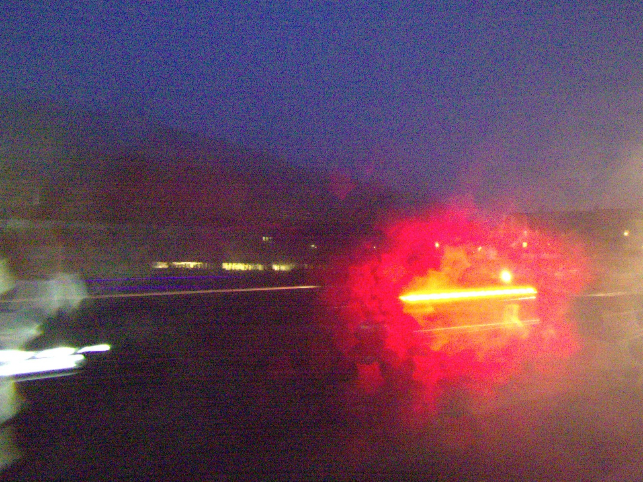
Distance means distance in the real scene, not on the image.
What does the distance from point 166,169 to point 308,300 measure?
74.8ft

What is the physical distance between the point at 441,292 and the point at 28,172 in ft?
111

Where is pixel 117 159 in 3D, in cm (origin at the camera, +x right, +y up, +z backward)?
(-1109, 429, -2182)

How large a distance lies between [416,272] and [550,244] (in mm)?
47475

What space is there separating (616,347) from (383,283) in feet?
15.6

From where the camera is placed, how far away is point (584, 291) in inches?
477

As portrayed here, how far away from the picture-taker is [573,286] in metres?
10.7

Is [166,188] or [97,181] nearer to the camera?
[97,181]

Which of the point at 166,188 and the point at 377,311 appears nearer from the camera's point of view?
the point at 377,311

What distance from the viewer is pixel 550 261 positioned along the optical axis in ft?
145

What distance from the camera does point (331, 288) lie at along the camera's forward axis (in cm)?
257

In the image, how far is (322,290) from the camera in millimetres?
2615

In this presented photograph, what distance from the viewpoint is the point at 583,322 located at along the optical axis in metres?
7.75

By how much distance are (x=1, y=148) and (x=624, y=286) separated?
124 feet

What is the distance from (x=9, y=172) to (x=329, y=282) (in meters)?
35.5

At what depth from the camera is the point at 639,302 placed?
10525 millimetres

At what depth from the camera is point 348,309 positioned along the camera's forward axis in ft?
8.43

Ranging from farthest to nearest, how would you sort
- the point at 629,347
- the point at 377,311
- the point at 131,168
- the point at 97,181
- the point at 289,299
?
the point at 131,168
the point at 97,181
the point at 629,347
the point at 377,311
the point at 289,299

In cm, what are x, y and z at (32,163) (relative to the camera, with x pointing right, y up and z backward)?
(-2118, 547, -2941)

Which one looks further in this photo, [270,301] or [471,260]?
[471,260]

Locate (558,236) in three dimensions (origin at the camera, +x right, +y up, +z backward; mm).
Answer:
(26458, 429, -43714)

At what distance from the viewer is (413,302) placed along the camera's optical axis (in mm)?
3027

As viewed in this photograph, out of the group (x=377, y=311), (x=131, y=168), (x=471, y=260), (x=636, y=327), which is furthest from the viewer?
(x=131, y=168)
